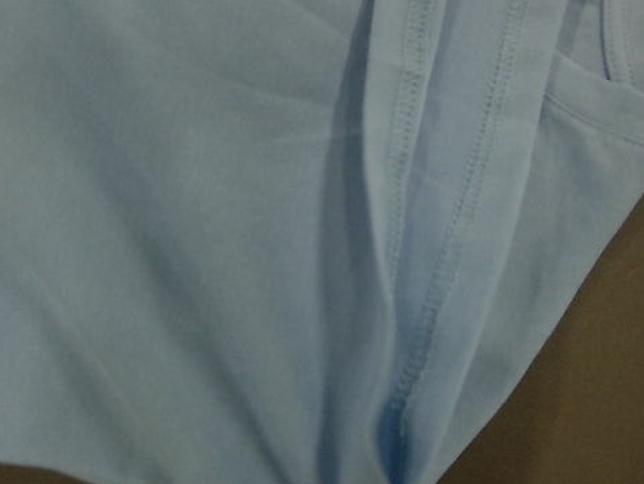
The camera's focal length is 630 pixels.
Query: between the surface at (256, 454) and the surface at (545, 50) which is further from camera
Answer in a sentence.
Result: That's the surface at (545, 50).
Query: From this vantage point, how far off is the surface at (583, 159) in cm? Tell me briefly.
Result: Roughly 21.2 cm.
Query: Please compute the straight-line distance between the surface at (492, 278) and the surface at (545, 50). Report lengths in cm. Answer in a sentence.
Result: It's about 8.5 cm.
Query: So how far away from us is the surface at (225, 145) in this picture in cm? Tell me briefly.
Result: Roughly 19.8 cm.
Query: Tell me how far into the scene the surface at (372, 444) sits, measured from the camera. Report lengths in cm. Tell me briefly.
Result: Depth: 17.7 cm.
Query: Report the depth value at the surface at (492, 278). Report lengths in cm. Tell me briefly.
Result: Roughly 19.9 cm.
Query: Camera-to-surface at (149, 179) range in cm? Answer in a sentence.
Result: I'd say 19.3 cm.
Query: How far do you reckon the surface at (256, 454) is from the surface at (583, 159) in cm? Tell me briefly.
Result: 14.4 cm or so.
